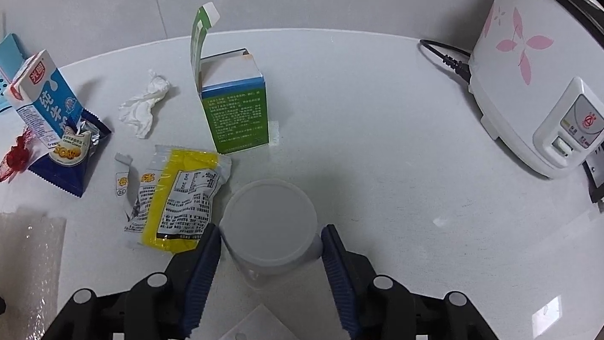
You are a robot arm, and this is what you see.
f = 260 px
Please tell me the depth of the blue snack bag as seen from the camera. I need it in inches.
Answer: 7.9 in or so.
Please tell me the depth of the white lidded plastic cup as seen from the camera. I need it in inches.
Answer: 3.9 in or so.
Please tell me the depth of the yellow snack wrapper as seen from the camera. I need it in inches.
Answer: 7.1 in or so.
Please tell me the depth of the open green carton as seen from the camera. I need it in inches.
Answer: 7.7 in or so.
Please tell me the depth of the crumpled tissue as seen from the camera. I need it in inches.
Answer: 10.1 in or so.
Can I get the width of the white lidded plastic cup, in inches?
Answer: The white lidded plastic cup: about 1.5 in.
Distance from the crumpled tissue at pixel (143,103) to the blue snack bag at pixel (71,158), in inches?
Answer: Somewhere around 3.9 in.
